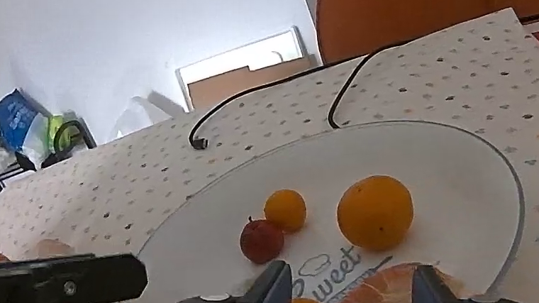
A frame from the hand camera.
For this image, determine the depth of the small orange fruit located at [284, 209].
30.8 centimetres.
Let's figure out how wide the red fruit located at [261, 241] is.
2.5 centimetres.
depth of the red fruit located at [261, 241]
29.5 centimetres.
